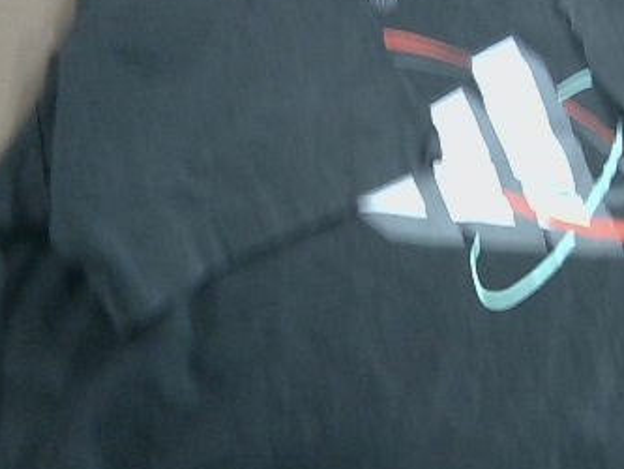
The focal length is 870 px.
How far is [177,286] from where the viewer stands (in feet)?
1.225

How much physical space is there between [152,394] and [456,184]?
0.183 m

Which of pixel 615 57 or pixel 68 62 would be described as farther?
pixel 615 57

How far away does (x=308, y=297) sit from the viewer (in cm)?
39.6

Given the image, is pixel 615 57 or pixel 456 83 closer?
pixel 456 83

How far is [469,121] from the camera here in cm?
45.1

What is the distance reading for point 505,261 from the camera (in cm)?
44.1

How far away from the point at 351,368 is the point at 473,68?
0.575 feet

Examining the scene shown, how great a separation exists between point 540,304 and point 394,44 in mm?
153

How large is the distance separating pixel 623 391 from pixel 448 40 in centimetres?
20.7

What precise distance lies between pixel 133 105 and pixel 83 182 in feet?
0.133

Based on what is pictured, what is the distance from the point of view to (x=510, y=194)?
451mm

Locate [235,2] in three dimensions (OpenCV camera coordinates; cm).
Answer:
(-3.5, -10.7, 40.7)

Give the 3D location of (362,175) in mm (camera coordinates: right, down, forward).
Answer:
(24, -28, 418)

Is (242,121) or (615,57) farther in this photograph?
(615,57)

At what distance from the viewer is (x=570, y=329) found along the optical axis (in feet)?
1.469

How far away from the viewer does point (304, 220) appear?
40.2cm

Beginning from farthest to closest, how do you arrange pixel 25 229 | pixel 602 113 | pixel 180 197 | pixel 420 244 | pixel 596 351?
pixel 602 113
pixel 596 351
pixel 420 244
pixel 180 197
pixel 25 229

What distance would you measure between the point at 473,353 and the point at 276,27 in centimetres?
18.3

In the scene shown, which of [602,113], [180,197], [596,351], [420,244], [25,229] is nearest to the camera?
[25,229]

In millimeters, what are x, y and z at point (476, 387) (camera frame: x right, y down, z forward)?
(80, 74, 418)

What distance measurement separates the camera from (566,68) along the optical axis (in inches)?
19.10

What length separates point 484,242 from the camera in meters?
0.438
